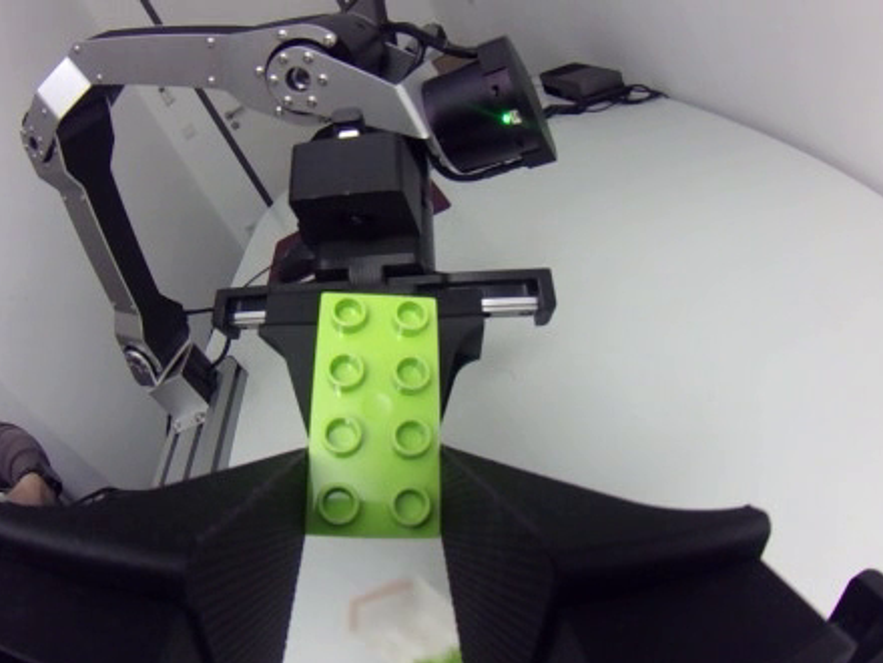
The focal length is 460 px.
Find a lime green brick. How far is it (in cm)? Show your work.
Pixel: (378, 388)
Endpoints: (312, 415), (438, 415)
Span in pixels = 438 - 312 = 126 px
True span ≈ 3.2 cm
Depth = focal length * true span / span in pixels = 460 * 3.2 / 126 = 11.7 cm
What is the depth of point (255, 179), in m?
2.689
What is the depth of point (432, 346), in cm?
12.2
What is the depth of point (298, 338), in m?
0.191
